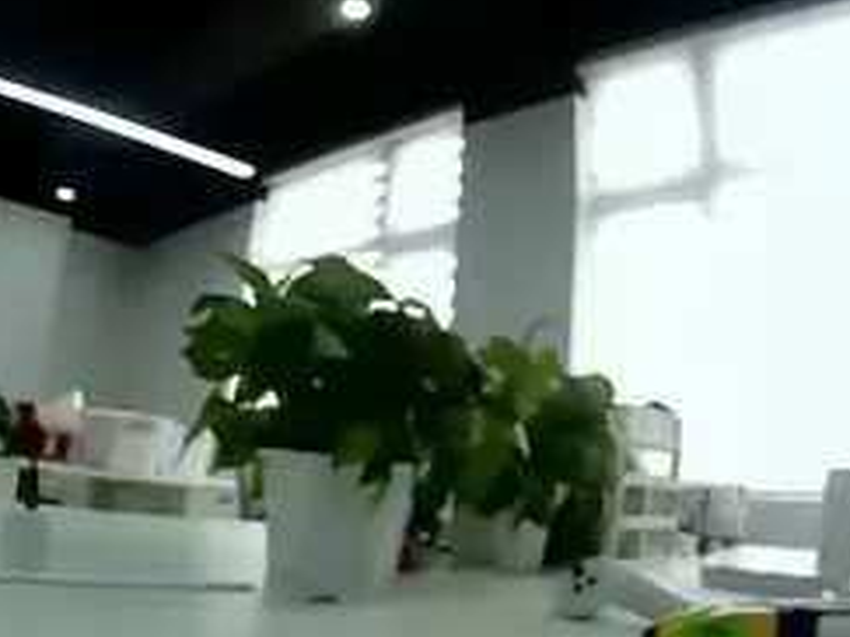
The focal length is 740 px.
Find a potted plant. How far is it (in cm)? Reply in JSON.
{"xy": [337, 379], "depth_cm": 66.3}
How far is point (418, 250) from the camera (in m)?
3.532
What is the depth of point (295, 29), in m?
3.149
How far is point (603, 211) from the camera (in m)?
2.829
